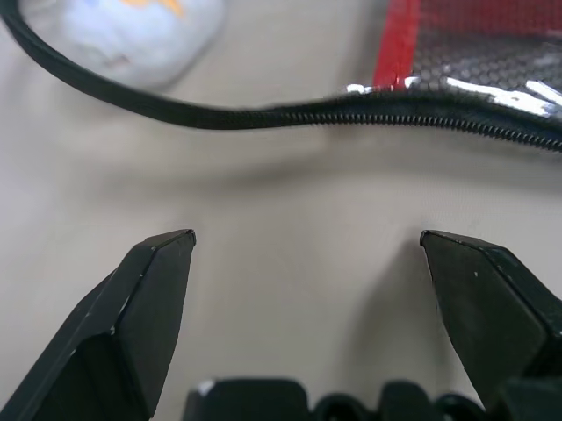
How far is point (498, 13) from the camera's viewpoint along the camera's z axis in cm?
12.0

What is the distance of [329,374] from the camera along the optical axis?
0.094 m

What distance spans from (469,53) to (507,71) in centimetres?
1.4

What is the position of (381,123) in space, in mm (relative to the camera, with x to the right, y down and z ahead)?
(31, -29, 108)

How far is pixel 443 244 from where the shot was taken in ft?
0.290

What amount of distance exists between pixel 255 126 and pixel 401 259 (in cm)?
5.9

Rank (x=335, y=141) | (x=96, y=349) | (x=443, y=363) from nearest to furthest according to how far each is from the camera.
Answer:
(x=96, y=349) → (x=443, y=363) → (x=335, y=141)

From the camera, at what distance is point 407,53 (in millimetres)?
116

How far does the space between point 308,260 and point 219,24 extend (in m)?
0.111

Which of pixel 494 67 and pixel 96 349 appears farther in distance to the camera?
pixel 494 67

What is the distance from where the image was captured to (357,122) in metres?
0.107

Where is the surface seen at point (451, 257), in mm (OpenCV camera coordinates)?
(42, 11, 85)

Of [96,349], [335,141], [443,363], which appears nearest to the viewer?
[96,349]

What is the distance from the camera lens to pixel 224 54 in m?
0.146

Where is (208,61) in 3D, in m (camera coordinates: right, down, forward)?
(-0.030, -0.065, 0.145)

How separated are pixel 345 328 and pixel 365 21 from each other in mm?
123

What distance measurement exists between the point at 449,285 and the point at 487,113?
0.179 feet

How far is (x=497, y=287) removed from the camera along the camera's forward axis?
0.225ft

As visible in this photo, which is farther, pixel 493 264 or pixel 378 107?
pixel 378 107

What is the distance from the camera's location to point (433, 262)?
90mm

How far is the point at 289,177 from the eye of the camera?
116 millimetres

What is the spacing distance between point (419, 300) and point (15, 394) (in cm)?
9.2

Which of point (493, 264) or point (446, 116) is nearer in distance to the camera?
point (493, 264)
